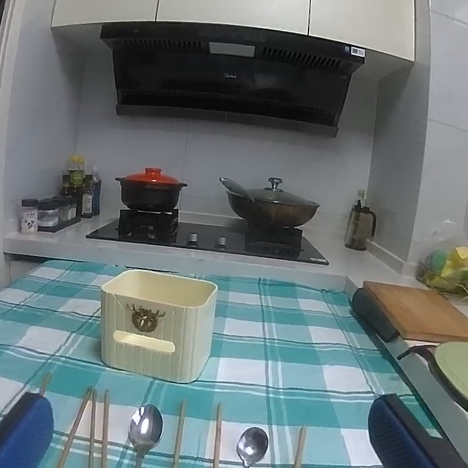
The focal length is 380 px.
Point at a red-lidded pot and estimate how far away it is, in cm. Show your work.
Position in the image: (154, 192)
Edge pixels: (121, 187), (180, 192)
Apparent size = sqrt((180 - 121)^2 + (192 - 187)^2) = 59 px
Real size: about 20.2 cm
Depth = focal length * real size / apparent size = 380 * 20.2 / 59 = 130.1 cm
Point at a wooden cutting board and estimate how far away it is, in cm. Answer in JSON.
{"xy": [421, 313], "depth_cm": 70.6}
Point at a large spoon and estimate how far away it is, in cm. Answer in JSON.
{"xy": [148, 422], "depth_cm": 42.4}
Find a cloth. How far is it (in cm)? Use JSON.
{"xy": [293, 361], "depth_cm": 63.9}
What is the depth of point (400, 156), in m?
1.153
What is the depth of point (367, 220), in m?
1.367
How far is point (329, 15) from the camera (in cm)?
97.2
